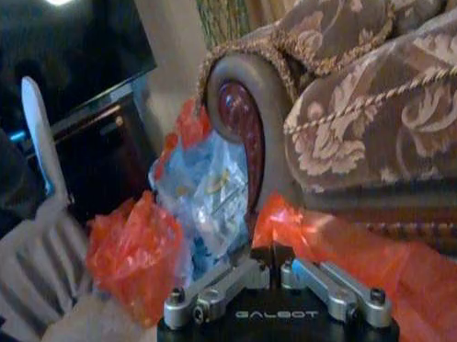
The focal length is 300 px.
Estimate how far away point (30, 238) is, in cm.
143.5
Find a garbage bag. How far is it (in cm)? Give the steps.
Pixel: (136, 254)
Opposite edges: (106, 289), (176, 219)
Size in pixels = sqrt((176 - 106)^2 + (289 - 219)^2) = 99 px
Actual size ≈ 36.2 cm
Distance from the camera = focal length * actual size / size in pixels = 300 * 36.2 / 99 = 109.7 cm
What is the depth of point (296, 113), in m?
0.825
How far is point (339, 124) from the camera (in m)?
0.722
